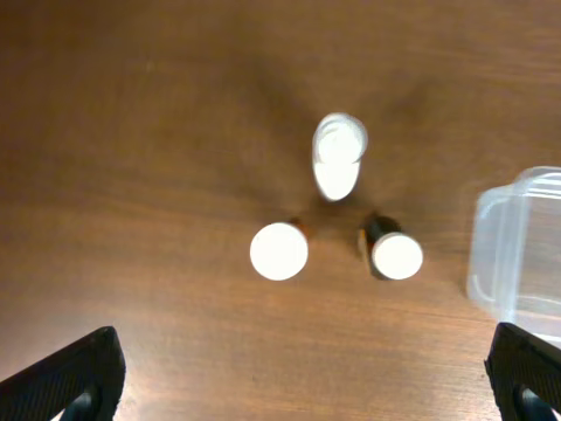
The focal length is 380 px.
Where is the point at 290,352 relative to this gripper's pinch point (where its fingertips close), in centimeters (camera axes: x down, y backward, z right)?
(10.5, -27.5, 0.4)

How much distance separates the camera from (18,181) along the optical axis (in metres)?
0.406

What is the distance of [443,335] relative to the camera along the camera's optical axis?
35.2 cm

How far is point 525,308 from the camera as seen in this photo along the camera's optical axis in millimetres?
343

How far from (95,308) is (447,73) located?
418mm

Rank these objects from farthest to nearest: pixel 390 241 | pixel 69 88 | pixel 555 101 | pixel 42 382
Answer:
pixel 69 88
pixel 555 101
pixel 390 241
pixel 42 382

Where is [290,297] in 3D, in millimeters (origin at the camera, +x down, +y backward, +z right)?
(85, -371, 10)

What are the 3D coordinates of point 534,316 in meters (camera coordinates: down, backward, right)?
(0.101, -0.341, 0.243)

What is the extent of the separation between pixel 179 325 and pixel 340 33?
329 millimetres

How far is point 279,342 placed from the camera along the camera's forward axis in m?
0.372

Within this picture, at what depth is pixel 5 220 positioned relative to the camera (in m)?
0.407

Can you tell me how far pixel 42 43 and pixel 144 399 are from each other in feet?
1.232

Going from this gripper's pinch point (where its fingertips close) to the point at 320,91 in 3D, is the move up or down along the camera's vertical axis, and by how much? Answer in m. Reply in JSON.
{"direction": "up", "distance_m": 0.150}

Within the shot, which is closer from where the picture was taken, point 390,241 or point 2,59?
point 390,241

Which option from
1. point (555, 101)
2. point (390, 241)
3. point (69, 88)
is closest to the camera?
point (390, 241)

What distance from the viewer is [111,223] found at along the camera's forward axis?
1.289 ft

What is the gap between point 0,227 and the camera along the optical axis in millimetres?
407

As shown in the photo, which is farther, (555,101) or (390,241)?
(555,101)

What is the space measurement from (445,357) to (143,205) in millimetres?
332

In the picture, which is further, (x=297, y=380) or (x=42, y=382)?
(x=297, y=380)

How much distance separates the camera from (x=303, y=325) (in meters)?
0.369

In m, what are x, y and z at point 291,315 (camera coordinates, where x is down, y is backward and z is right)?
(0.102, -0.370, 0.011)

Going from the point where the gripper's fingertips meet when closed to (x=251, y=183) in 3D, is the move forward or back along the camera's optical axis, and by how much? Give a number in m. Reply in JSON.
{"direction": "forward", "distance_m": 0.281}

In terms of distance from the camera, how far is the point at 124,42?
394 mm

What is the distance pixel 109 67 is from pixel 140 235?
0.173 meters

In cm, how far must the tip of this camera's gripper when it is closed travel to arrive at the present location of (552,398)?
5.3

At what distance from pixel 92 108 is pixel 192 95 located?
10.3 centimetres
